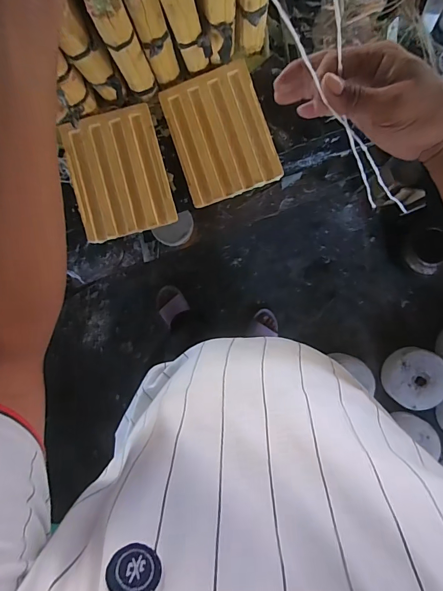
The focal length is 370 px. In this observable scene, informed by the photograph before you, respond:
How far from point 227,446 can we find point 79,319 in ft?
4.469

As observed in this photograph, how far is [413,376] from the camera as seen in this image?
1336 mm

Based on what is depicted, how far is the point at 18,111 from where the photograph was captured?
0.669 ft

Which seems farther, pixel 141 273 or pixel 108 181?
pixel 141 273

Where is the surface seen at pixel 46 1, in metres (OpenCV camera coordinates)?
(-0.088, -0.148, 0.185)

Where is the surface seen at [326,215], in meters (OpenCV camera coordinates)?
(0.416, -0.316, 1.464)

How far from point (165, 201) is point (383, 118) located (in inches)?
16.97

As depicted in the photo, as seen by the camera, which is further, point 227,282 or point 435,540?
point 227,282

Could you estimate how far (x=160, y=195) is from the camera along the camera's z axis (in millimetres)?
662

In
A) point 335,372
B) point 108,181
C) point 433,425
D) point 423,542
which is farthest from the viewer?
point 433,425

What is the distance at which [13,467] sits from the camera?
0.702ft

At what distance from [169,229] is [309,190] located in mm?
462

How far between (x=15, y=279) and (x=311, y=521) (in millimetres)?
233

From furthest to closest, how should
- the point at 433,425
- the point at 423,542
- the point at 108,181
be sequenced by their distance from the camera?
the point at 433,425
the point at 108,181
the point at 423,542

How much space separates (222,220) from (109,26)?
71.5cm

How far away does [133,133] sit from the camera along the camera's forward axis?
65.6cm

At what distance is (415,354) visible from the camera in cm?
133.2

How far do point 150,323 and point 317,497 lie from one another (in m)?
1.282

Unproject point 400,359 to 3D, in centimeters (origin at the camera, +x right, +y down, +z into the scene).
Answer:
(64.9, 23.1, 133.6)

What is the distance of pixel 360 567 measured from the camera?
18.0 cm

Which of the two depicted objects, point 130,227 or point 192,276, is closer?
point 130,227

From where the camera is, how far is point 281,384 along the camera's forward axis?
1.002ft

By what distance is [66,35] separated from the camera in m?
0.499
